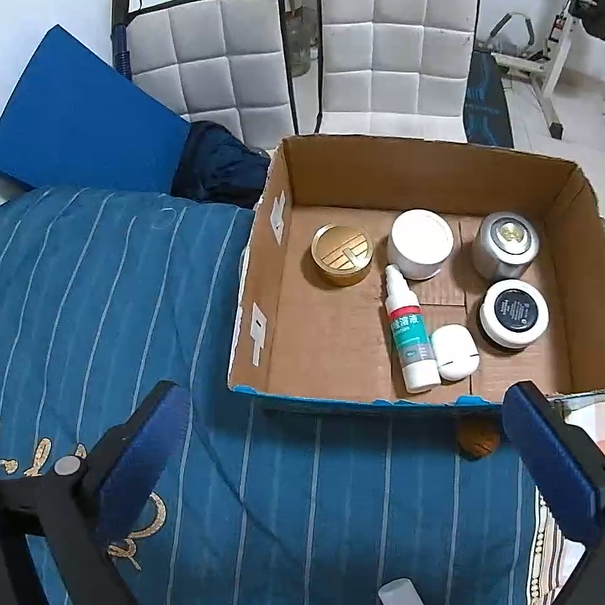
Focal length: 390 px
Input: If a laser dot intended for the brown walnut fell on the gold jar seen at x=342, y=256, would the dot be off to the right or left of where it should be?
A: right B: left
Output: B
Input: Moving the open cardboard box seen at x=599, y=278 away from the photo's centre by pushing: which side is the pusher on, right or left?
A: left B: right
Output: A
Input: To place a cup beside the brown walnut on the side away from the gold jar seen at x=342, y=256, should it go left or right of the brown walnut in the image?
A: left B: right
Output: B
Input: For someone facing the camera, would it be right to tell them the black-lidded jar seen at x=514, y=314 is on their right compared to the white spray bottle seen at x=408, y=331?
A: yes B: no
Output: B
